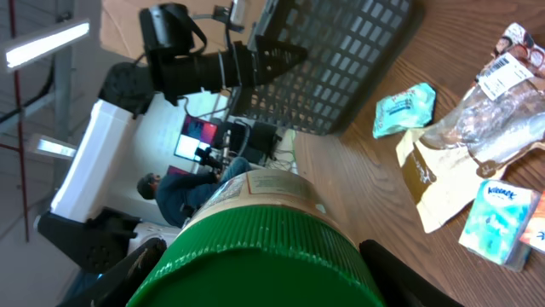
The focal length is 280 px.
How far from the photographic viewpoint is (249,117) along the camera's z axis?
2.028ft

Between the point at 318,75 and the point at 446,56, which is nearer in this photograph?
the point at 446,56

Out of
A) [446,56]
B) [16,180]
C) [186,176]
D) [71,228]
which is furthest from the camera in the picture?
[16,180]

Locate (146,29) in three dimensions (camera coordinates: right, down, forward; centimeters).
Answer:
(-17.4, -17.2, 38.5)

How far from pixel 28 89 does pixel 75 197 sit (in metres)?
3.636

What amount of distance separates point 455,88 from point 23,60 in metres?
3.276

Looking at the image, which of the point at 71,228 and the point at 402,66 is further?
the point at 402,66

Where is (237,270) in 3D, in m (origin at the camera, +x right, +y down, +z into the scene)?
(-0.008, 0.027, 0.063)

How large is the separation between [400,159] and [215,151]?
7.873 feet

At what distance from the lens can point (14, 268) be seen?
328.7 cm

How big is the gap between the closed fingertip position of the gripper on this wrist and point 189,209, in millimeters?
1828

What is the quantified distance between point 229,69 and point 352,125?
34.4 cm

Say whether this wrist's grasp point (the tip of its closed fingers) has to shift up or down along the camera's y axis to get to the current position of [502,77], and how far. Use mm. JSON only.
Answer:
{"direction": "up", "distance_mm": 115}

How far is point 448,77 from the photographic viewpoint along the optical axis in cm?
41.5

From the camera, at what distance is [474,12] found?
0.407m

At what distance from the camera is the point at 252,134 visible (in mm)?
3555

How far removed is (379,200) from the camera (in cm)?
46.9

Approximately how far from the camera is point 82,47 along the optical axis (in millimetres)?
3160

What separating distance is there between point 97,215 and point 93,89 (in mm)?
3645

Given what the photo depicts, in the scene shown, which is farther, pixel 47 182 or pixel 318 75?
pixel 47 182

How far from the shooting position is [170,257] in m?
0.068

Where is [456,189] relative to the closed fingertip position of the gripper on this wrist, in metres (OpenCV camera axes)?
(0.222, 0.010, 0.232)

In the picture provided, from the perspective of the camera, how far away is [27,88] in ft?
9.890

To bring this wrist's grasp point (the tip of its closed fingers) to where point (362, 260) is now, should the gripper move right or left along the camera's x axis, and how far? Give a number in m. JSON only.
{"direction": "right", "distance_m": 0.027}

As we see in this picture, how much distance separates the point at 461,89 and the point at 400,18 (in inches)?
8.09

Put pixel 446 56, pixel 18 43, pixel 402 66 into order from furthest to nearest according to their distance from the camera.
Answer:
1. pixel 18 43
2. pixel 402 66
3. pixel 446 56

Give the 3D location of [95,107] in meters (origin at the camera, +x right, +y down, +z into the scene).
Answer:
(-0.245, -0.062, 0.386)
